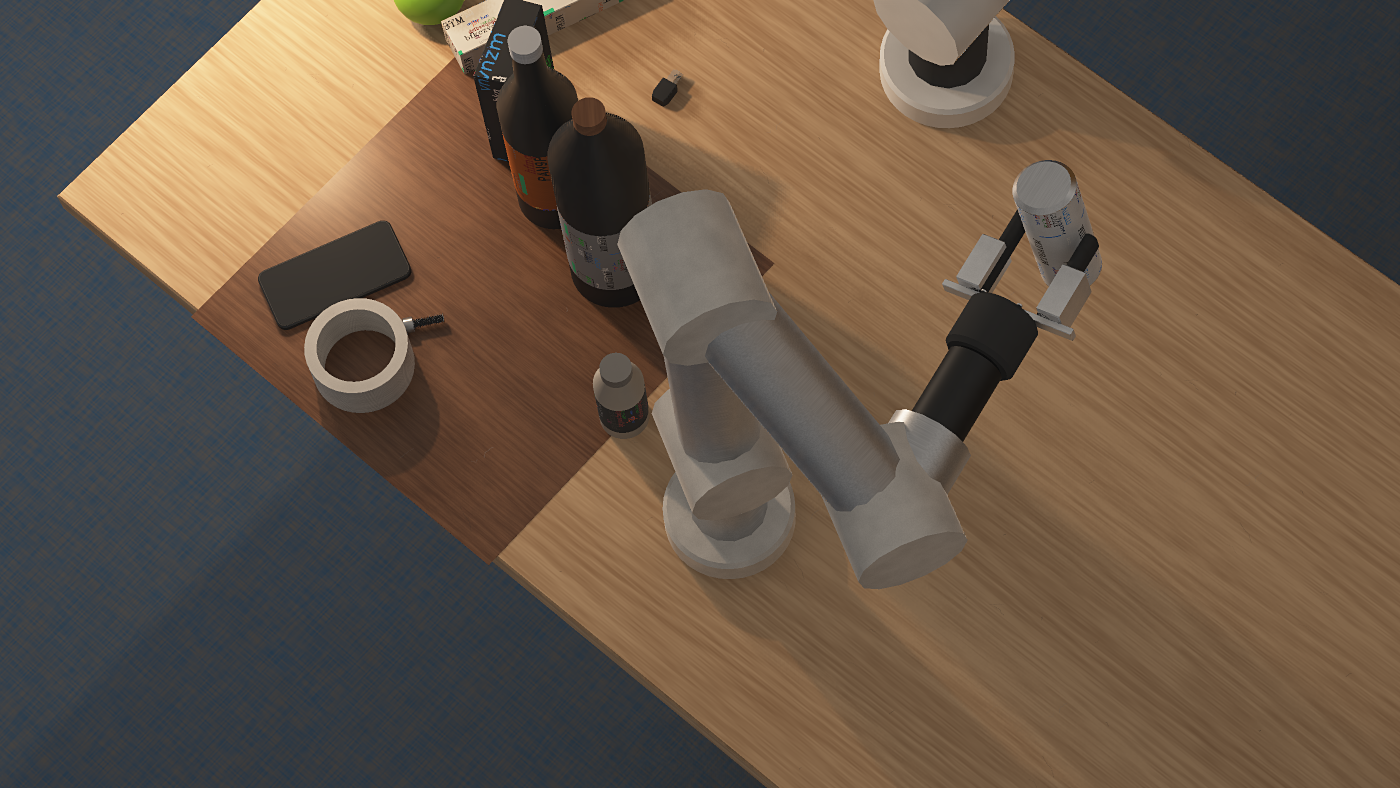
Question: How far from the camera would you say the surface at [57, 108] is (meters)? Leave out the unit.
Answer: 3.86

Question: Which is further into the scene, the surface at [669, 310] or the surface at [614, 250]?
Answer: surface at [614, 250]

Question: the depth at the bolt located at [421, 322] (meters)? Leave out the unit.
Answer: 2.85

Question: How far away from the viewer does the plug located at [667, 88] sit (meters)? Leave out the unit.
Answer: 2.94

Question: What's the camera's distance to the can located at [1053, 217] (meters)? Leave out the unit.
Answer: 2.40

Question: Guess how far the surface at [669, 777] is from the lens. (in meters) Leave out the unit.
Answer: 3.45

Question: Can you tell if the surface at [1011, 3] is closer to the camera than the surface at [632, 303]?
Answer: no

